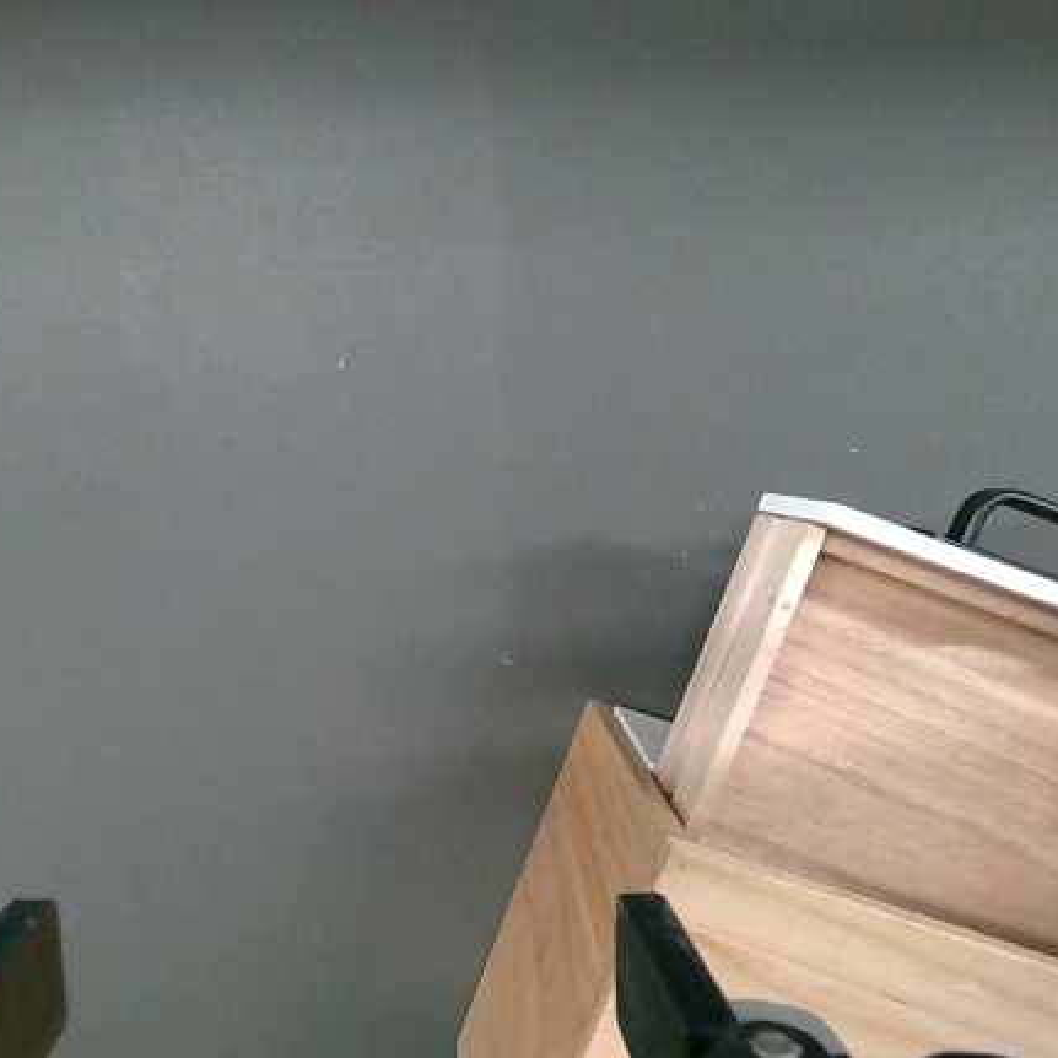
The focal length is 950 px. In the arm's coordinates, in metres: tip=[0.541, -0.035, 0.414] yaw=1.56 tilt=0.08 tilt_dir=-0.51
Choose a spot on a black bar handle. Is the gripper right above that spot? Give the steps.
Black bar handle: pixel (975, 509)
Where the gripper would land: (414, 589)
Error right in the picture ≈ 0.254 m
Error up in the picture ≈ 0.055 m
Picture right, in the arm's axes = (cos(yaw), sin(yaw)) = (cos(1.56), sin(1.56)) = (0.011, 1.000)
Picture up, in the arm's axes = (-sin(yaw), cos(yaw)) = (-1.000, 0.011)
Move = error right × picture right + error up × picture up = 0.254 × (0.011, 1.000) + 0.055 × (-1.000, 0.011) = (-0.052, 0.255) m
New position = tip + move = (0.541, -0.035) + (-0.052, 0.255) = (0.489, 0.220) m
Distance to move = √((-0.052)² + 0.255²) = 0.260 m
Lined up (within 0.02 m)? 0.260 ≥ 0.02, so no
